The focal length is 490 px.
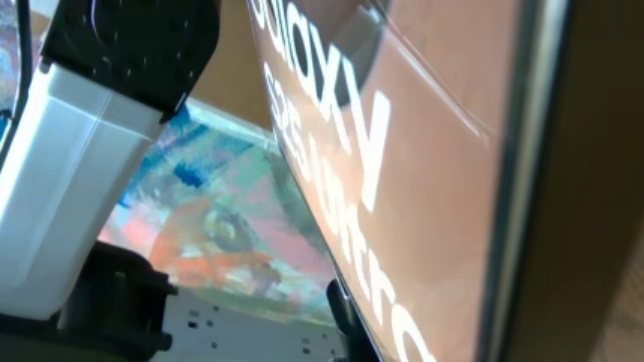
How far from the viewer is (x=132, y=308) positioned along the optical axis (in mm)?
356

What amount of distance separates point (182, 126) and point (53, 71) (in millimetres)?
783

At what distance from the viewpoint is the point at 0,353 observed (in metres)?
0.303

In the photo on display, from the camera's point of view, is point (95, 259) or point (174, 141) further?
point (174, 141)

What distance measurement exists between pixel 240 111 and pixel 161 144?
0.170m

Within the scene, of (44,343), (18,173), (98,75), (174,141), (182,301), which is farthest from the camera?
(174,141)

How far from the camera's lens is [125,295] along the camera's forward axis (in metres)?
0.357

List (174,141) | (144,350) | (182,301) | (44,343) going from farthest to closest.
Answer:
(174,141) > (182,301) > (144,350) > (44,343)

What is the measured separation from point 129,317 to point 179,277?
83.6cm

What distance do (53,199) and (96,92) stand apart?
70 millimetres

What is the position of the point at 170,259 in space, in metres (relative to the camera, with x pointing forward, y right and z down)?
(1.122, -0.341, 0.178)

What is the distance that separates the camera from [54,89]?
0.210 m

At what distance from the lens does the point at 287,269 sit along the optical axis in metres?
1.190

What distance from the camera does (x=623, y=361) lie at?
40.1 cm

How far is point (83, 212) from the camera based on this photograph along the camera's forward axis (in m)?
0.255

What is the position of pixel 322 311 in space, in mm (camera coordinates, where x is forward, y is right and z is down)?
(1280, 2, 348)

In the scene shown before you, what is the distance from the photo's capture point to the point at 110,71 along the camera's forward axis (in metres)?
0.206

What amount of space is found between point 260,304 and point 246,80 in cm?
57.9

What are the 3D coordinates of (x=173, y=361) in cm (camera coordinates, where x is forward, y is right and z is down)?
(36.1, -11.0, 13.4)

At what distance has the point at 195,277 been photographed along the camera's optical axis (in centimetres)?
116.1

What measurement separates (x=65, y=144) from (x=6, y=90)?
76.8 cm

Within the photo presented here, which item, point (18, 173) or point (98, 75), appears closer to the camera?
point (98, 75)

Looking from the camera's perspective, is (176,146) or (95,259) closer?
(95,259)
